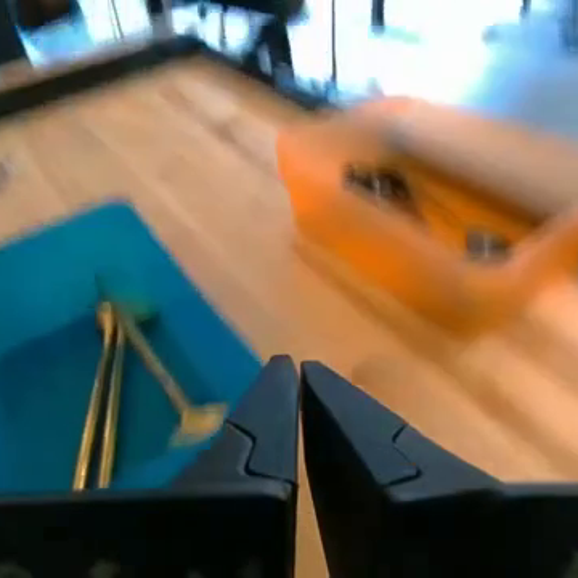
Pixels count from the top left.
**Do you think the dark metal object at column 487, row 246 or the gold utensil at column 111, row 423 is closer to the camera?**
The gold utensil

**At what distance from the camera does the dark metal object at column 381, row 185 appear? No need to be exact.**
~16 inches

